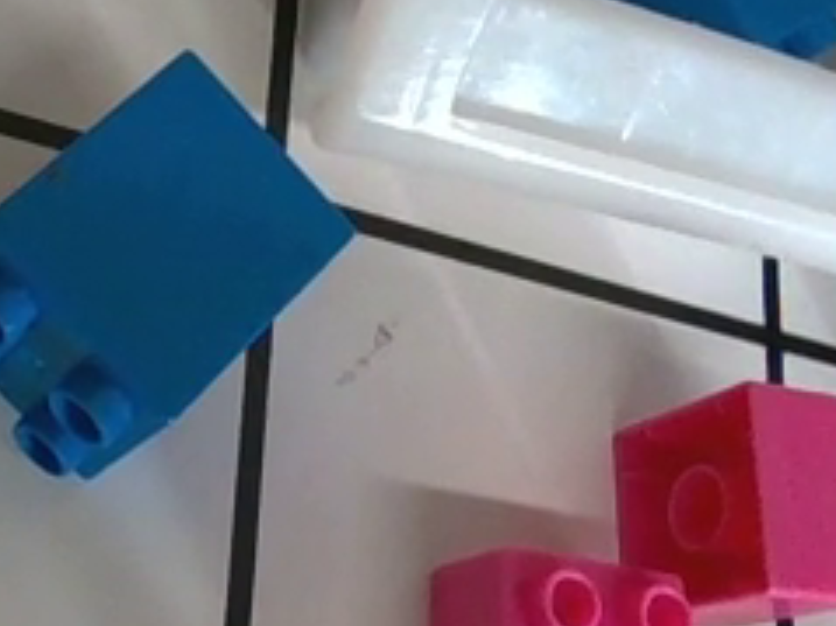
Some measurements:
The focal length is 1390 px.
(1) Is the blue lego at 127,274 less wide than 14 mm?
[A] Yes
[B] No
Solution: [B] No
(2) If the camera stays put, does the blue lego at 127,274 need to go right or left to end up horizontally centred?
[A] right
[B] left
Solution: [A] right
